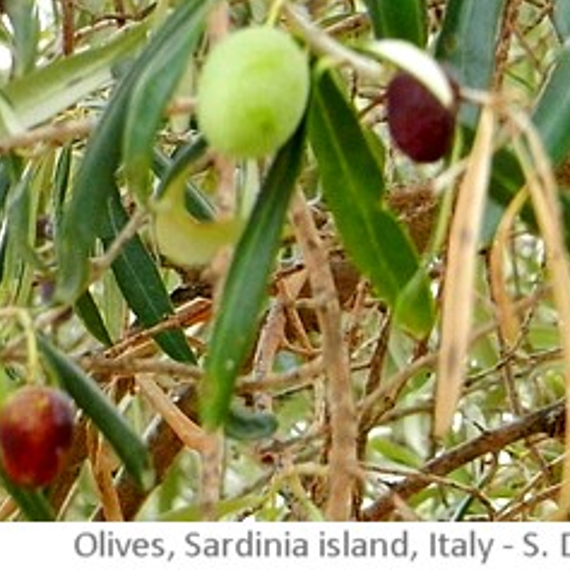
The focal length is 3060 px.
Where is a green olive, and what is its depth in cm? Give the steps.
Pixel: (253, 92)
Edge pixels: (229, 155), (275, 27)
Size in pixels = √((275 − 229)² + (155 − 27)²) = 136 px
True size ≈ 2.2 cm
Distance = focal length × true size ÷ size in pixels = 3060 × 2.2 ÷ 136 = 49.5 cm
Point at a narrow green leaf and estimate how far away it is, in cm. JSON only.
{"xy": [107, 157], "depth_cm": 54.7}
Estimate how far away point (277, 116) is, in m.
0.488
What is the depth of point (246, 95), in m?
0.486
